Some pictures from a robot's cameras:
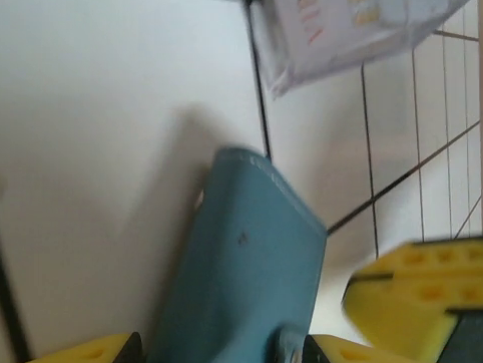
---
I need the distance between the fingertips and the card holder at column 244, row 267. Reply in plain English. Around 2.2cm to the card holder at column 244, row 267.
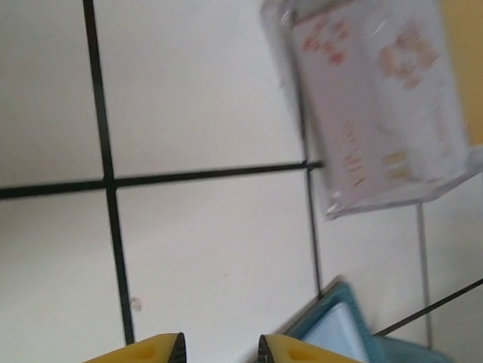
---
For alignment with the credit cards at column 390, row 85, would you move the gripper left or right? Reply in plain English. Looks like right.
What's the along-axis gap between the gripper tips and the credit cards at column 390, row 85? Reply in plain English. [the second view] Around 10.3cm forward.
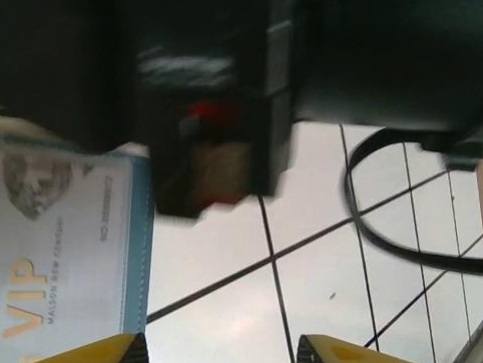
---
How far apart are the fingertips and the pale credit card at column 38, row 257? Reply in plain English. approx 9.4cm
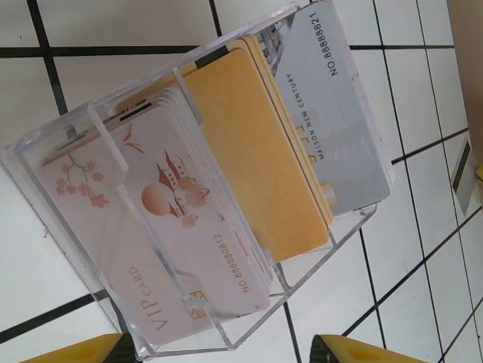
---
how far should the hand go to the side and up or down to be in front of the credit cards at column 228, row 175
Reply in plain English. Correction is 0.3cm right and 1.5cm up.
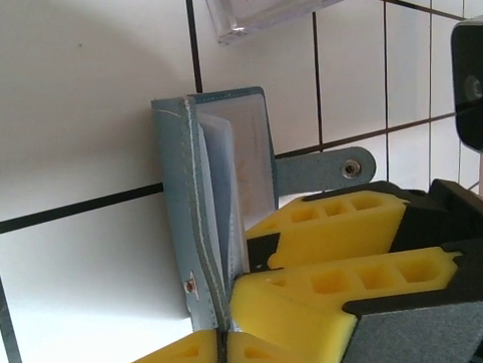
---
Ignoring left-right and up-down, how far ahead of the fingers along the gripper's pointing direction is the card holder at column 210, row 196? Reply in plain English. It's 1.1cm.
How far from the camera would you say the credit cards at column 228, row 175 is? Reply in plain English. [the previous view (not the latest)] Roughly 15.3cm.
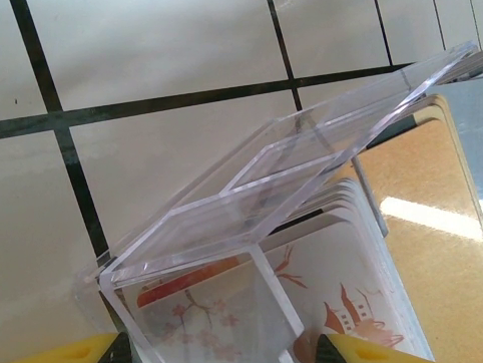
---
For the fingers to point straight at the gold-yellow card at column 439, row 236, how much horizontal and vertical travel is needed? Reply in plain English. 5.6cm right and 2.0cm up to line up with the gold-yellow card at column 439, row 236.
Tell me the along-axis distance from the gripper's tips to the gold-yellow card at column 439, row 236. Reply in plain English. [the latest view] About 2.0cm, forward only.
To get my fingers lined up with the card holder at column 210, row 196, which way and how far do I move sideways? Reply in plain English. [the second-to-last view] That's 0.3cm left.
